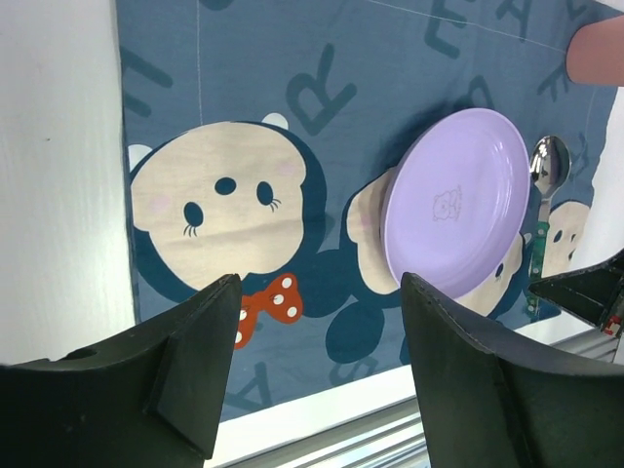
Laying a cloth over one half of the frame, left or right, which half leaves the part of the plate at <455, 200> uncovered?
(A) right (B) left
B
Would someone who claims the plate at <455, 200> lies right of the image centre be mistaken?
(A) no (B) yes
A
